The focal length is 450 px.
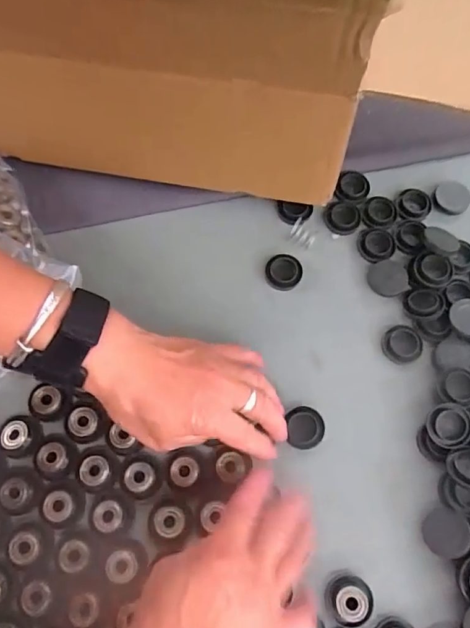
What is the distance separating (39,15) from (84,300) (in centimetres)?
15.6

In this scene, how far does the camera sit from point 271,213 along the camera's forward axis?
1.391 ft

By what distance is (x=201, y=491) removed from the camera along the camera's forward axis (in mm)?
341

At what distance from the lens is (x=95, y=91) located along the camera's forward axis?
341mm

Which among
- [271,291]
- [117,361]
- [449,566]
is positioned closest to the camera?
[117,361]

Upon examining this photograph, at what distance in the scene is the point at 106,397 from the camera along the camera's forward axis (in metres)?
0.28

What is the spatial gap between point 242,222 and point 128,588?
1.004 ft

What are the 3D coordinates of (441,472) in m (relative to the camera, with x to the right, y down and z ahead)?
(0.159, 0.122, 0.342)

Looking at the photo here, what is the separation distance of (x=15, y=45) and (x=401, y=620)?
464 millimetres

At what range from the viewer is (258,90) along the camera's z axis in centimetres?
29.9

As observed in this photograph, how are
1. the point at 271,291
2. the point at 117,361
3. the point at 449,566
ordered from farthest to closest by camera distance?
the point at 271,291
the point at 449,566
the point at 117,361

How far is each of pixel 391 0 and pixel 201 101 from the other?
16.9cm

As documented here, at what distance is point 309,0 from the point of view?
19.2cm

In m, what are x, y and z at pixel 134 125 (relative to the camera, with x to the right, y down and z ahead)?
(-0.083, -0.155, 0.381)

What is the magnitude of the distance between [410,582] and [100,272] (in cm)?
34.0

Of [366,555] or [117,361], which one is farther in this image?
[366,555]

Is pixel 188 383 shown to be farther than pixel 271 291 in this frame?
No

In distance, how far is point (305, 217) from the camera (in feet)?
1.36

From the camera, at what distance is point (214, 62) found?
274mm

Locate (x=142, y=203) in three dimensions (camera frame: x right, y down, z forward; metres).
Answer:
(-0.087, -0.103, 0.430)

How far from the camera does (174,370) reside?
288 mm

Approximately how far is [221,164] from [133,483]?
28.6 cm

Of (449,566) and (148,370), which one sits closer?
(148,370)
